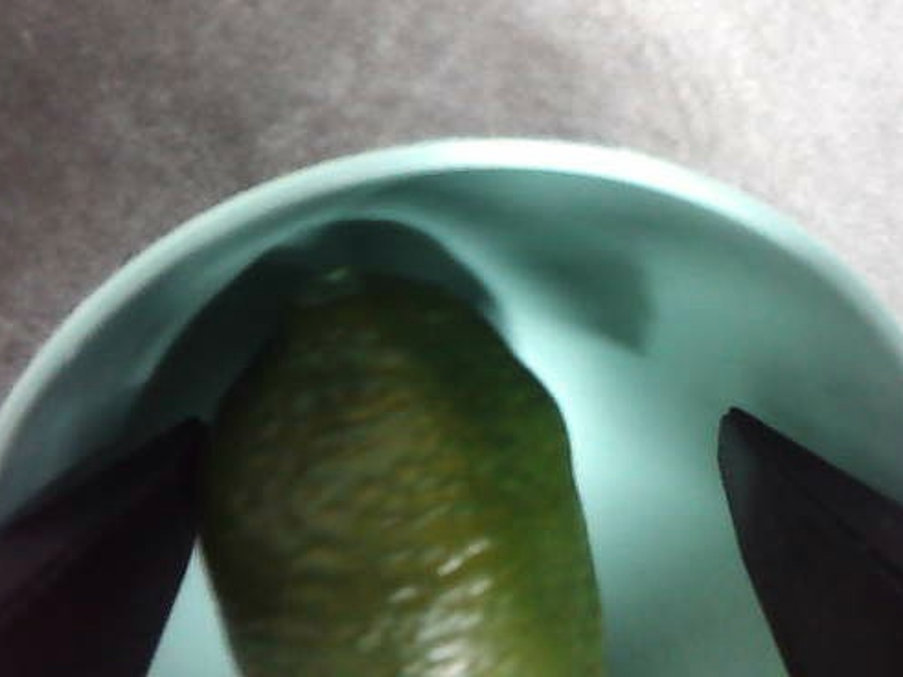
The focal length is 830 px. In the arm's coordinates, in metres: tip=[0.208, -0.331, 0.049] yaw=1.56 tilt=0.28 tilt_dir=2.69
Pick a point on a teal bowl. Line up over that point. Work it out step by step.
Teal bowl: pixel (664, 304)
Spot straight below the gripper: (474, 437)
Error right in the image ≈ 0.032 m
Error up in the image ≈ 0.016 m
Image right, in the arm's axes = (cos(yaw), sin(yaw)) = (cos(1.56), sin(1.56)) = (0.011, 1.000)
Image up, in the arm's axes = (-sin(yaw), cos(yaw)) = (-1.000, 0.011)
Move = error right * image right + error up * image up = 0.032 * (0.011, 1.000) + 0.016 * (-1.000, 0.011) = (-0.016, 0.032) m
Goal = tip + move = (0.208, -0.331) + (-0.016, 0.032) = (0.192, -0.299) m
Length of the move = sqrt((-0.016)^2 + 0.032^2) = 0.036 m
Lined up to begin with (within 0.02 m)? 0.036 >= 0.02, so no
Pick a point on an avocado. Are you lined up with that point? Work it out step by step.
Avocado: pixel (394, 525)
Spot straight below the gripper: (474, 437)
Error right in the image ≈ -0.013 m
Error up in the image ≈ 0.002 m
Image right, in the arm's axes = (cos(yaw), sin(yaw)) = (cos(1.56), sin(1.56)) = (0.011, 1.000)
Image up, in the arm's axes = (-sin(yaw), cos(yaw)) = (-1.000, 0.011)
Move = error right * image right + error up * image up = -0.013 * (0.011, 1.000) + 0.002 * (-1.000, 0.011) = (-0.002, -0.013) m
Goal = tip + move = (0.208, -0.331) + (-0.002, -0.013) = (0.206, -0.344) m
Length of the move = sqrt((-0.002)^2 + (-0.013)^2) = 0.013 m
Lined up (within 0.02 m)? 0.013 < 0.02, so yes
